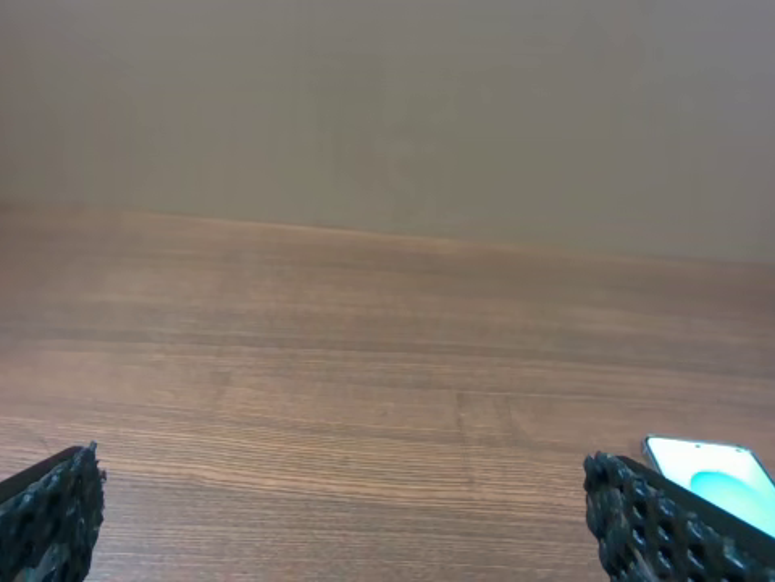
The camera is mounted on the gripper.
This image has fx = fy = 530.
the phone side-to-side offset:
23 cm to the right
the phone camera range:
33 cm
